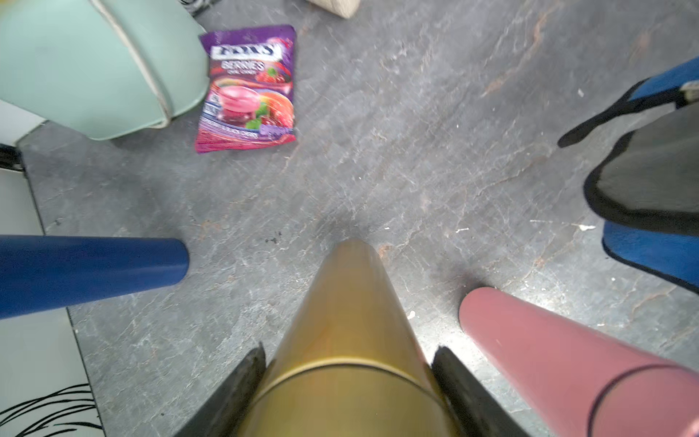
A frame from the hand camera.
* **the berry candy bag located at x=246, y=119 real width (centimetres):** 10.4
* **the berry candy bag located at x=246, y=119 tip-to-tip length (centimetres):** 16.3
